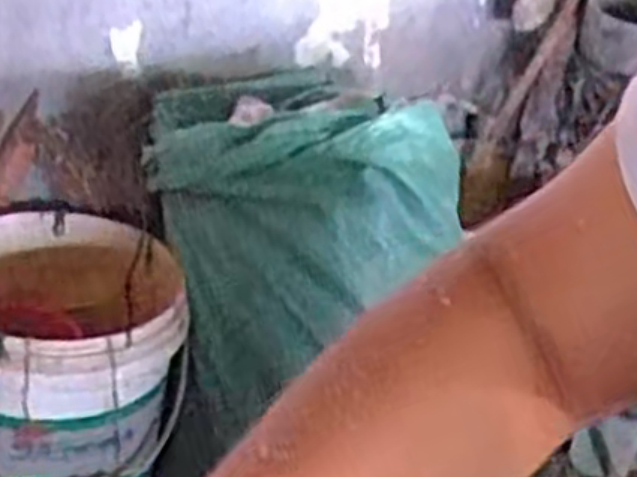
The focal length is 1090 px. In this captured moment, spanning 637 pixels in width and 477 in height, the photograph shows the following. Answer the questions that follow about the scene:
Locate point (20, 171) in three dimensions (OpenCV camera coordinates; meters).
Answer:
(-0.376, -0.084, 1.357)

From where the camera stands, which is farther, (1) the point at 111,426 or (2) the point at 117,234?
(2) the point at 117,234

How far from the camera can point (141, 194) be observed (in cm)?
140.9

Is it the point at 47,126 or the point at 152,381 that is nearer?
the point at 152,381

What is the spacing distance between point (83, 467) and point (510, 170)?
78.9 centimetres

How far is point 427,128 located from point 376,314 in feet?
2.679

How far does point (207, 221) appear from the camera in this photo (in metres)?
1.190

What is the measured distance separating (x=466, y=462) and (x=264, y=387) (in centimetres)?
91.0

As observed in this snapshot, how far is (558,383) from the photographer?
0.356m

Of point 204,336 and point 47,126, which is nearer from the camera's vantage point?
point 204,336

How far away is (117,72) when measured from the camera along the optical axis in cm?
142.4

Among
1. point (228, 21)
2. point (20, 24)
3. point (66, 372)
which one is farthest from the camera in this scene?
point (228, 21)

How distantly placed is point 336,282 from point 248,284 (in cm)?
9.7

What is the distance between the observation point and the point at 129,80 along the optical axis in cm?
142.4

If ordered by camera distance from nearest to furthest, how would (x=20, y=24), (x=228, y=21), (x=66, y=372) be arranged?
1. (x=66, y=372)
2. (x=20, y=24)
3. (x=228, y=21)

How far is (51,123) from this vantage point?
1.366 metres

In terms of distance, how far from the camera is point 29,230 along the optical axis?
1.351 metres

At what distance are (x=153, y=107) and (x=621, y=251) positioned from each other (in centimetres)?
114.7

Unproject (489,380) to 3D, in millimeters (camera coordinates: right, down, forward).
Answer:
(53, 44, 347)

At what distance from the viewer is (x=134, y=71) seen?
143.1 cm

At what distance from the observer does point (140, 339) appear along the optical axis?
116.0 centimetres

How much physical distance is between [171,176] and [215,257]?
115 millimetres

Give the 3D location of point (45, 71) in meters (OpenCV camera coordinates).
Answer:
(-0.345, -0.211, 1.362)
